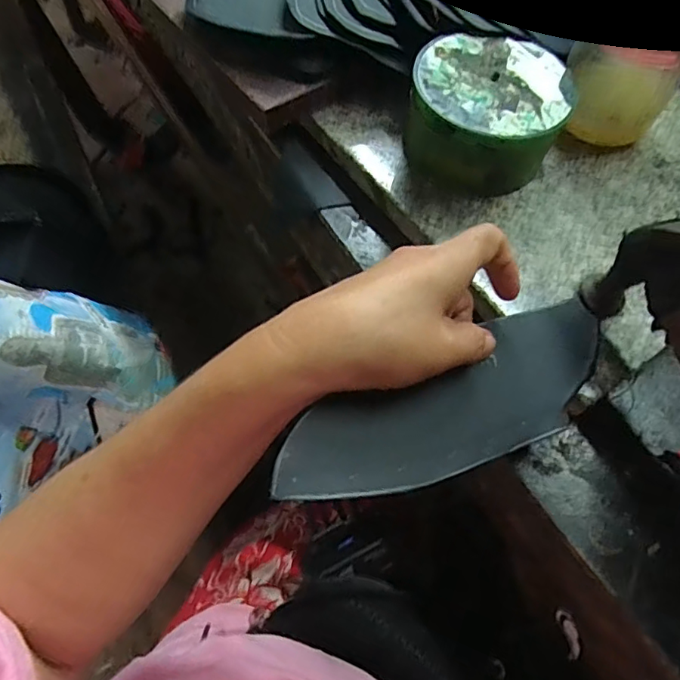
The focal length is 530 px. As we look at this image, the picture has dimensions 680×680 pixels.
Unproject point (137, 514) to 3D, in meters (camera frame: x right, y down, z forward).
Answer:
(-0.091, 0.079, 0.237)

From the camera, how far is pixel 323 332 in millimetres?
217

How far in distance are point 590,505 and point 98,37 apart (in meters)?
1.781

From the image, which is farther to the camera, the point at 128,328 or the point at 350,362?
the point at 128,328

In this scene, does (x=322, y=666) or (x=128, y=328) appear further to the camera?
(x=128, y=328)

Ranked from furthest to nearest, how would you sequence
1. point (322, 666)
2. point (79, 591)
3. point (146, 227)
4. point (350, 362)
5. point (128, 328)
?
point (146, 227)
point (128, 328)
point (322, 666)
point (79, 591)
point (350, 362)

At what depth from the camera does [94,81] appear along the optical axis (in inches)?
61.43

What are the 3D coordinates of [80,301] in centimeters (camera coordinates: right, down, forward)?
(-23.0, -3.4, 46.4)

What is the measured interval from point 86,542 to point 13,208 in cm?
41.0

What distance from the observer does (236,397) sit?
0.219 m

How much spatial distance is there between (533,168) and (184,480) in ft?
0.986

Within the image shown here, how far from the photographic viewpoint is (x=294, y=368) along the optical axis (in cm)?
21.3

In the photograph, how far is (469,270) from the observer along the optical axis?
0.249 m

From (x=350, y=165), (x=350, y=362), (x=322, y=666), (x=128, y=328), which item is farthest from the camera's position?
(x=128, y=328)

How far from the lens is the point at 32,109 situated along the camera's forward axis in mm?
759

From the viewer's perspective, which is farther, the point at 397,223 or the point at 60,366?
the point at 60,366

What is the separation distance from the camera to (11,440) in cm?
41.9

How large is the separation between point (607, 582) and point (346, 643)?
0.163m

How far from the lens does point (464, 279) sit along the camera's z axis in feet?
0.806

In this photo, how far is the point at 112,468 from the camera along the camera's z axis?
239 mm

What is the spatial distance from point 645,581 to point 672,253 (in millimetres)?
167

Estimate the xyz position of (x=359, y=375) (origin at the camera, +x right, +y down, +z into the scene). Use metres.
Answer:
(0.008, 0.015, 0.222)

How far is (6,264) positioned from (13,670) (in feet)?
1.278
